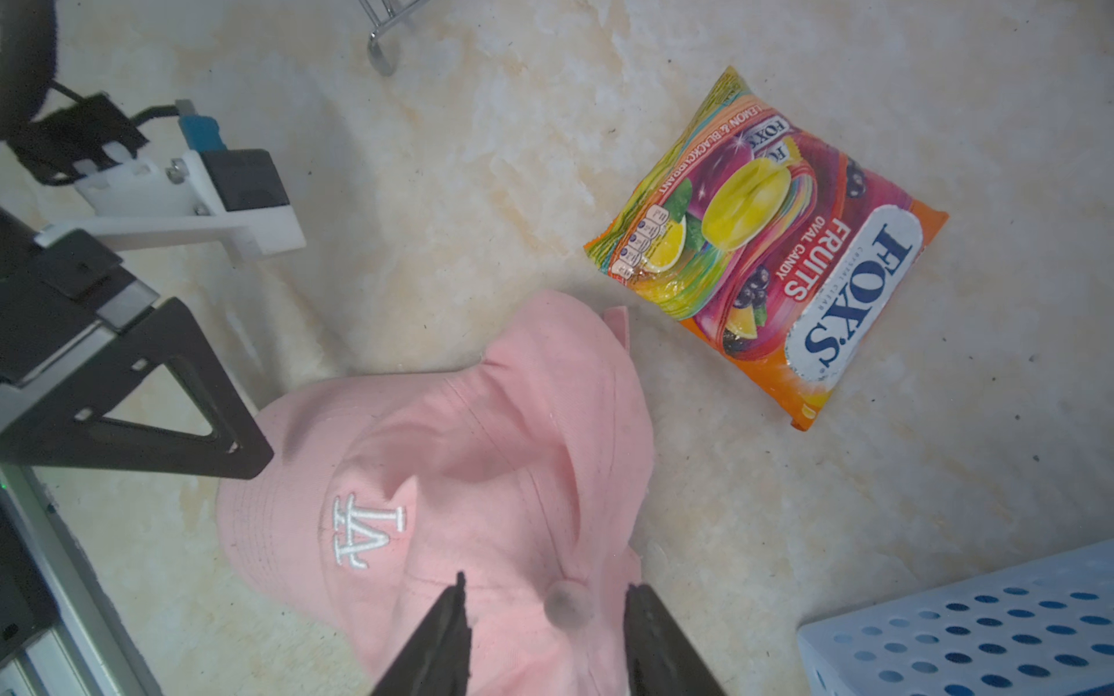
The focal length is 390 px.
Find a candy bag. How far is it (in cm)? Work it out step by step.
Pixel: (773, 253)
Endpoints: (664, 155), (873, 321)
Span in pixels = √((873 − 664)² + (321 − 155)²) = 267 px
Actual span ≈ 14.0 cm
Depth = focal length × actual span ÷ span in pixels = 390 × 14.0 ÷ 267 = 20.4 cm
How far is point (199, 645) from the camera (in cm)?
24.1
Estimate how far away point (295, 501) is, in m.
0.200
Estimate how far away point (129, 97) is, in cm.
26.6
